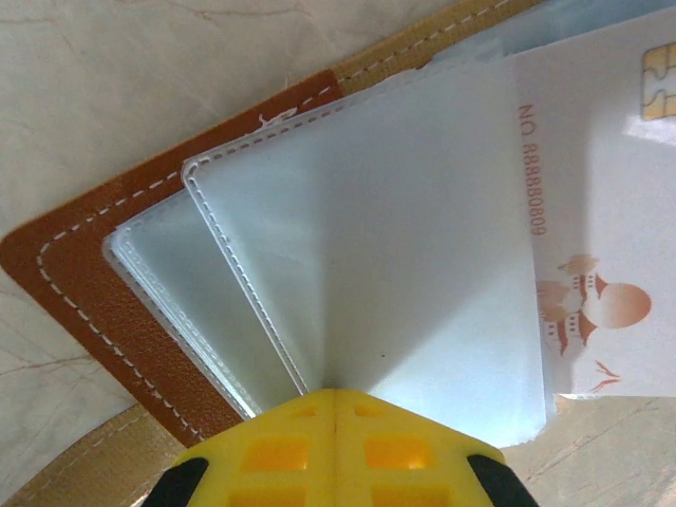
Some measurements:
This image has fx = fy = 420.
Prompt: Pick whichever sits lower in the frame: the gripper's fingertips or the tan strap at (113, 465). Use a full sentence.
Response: The tan strap at (113, 465) is lower in the frame.

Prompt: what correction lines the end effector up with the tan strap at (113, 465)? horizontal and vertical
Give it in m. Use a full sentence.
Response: To face the tan strap at (113, 465) head-on, the hand should translate 0.047 m to the left and 0.006 m down.

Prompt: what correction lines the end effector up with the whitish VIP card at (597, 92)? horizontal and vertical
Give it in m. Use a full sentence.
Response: To face the whitish VIP card at (597, 92) head-on, the hand should translate 0.045 m to the right and 0.066 m up.

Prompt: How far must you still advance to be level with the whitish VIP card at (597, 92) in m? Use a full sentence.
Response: Along the gripper's pointing direction, the whitish VIP card at (597, 92) lies ahead of the fingertips by 0.008 m.

